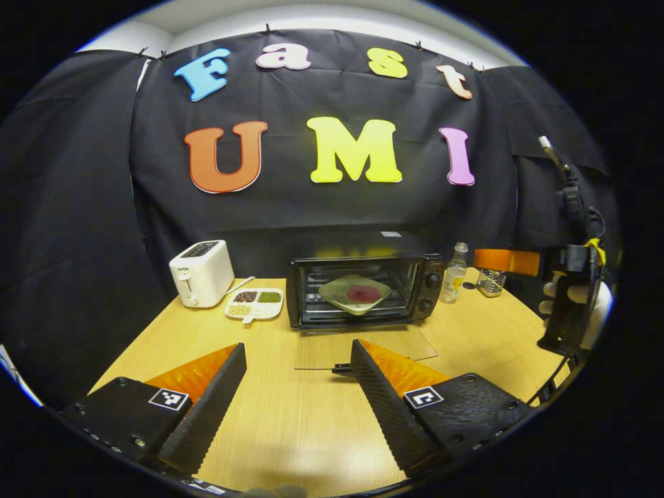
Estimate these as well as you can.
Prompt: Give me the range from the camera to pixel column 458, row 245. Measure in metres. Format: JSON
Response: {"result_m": 0.513}

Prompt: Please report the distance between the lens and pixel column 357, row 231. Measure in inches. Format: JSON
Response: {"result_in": 30.4}

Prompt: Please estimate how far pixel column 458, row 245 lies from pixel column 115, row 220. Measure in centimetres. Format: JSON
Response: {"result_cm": 103.2}

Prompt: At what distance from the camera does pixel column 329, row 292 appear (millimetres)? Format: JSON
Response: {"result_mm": 521}

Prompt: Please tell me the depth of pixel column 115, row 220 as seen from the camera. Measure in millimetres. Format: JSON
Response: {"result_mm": 450}

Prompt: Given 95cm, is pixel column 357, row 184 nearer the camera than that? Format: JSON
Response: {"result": true}

